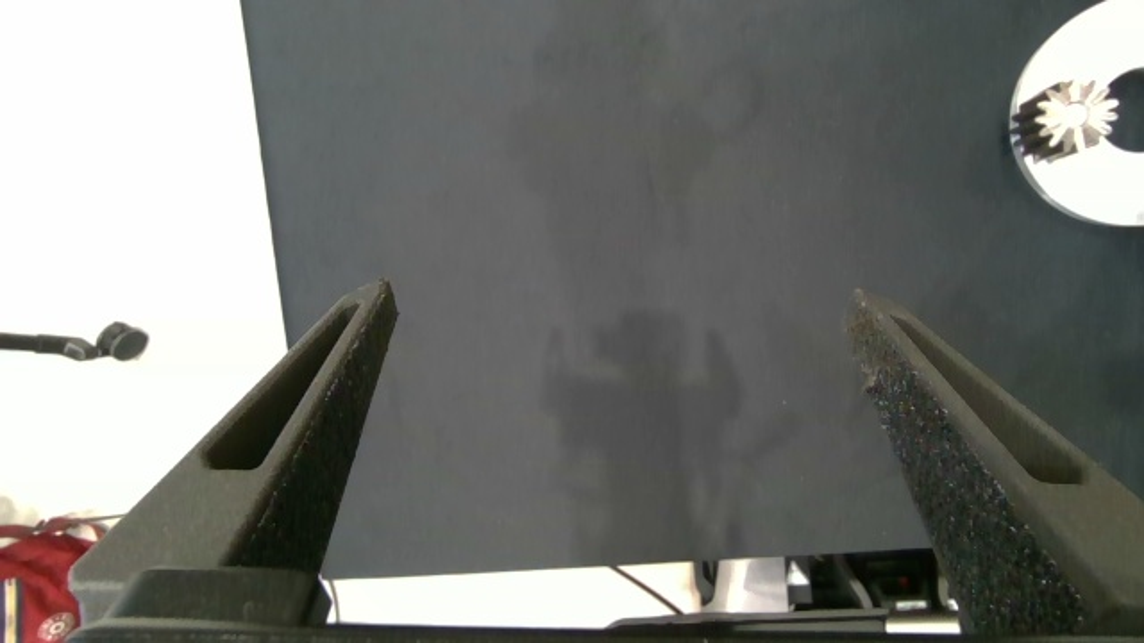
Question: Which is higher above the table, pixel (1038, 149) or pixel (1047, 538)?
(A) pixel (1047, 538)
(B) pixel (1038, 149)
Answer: A

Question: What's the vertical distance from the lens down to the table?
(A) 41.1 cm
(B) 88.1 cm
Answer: A

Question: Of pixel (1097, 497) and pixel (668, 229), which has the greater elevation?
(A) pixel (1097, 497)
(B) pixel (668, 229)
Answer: A

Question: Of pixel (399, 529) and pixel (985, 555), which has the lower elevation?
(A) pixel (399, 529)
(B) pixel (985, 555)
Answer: A

